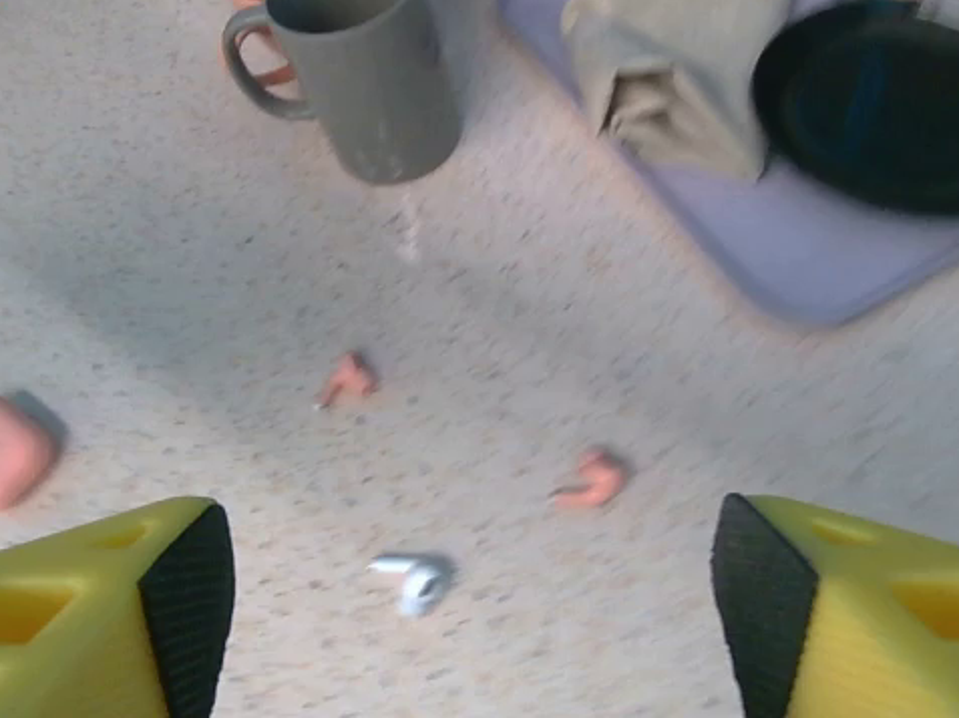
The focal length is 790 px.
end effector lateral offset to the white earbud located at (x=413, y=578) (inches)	0.9 left
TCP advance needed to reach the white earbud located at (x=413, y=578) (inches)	6.4
